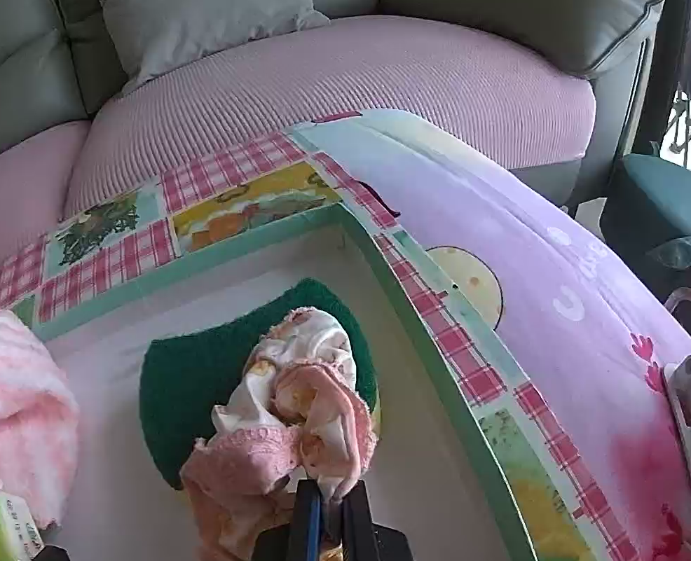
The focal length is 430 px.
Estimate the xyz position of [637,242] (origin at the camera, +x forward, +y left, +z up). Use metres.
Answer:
(0.679, -0.544, 0.103)

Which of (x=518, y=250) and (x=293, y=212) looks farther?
(x=293, y=212)

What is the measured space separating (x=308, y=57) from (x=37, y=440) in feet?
1.97

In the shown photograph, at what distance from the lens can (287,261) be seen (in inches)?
9.56

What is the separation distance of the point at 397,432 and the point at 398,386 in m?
0.02

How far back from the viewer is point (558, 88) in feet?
1.87

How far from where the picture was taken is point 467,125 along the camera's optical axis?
20.63 inches

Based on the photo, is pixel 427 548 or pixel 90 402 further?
pixel 90 402

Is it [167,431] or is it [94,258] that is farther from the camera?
[94,258]

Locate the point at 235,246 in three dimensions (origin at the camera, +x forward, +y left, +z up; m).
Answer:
(0.231, 0.059, 0.020)

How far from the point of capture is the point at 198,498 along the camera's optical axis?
0.12 m

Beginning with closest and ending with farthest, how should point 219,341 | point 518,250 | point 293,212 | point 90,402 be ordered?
point 219,341 → point 90,402 → point 518,250 → point 293,212

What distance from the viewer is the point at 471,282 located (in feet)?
0.73

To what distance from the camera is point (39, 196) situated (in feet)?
1.59

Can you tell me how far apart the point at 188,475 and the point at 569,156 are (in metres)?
0.73

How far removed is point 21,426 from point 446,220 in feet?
0.87

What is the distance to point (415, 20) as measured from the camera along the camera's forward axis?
0.72 m

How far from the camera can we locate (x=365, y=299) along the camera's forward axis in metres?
0.22

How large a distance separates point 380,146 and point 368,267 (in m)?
0.17

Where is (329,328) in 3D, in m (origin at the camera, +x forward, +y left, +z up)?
(0.142, 0.005, -0.016)

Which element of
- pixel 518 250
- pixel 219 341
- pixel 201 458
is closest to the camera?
pixel 201 458

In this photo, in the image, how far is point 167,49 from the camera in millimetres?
658

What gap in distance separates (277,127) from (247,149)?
0.08m
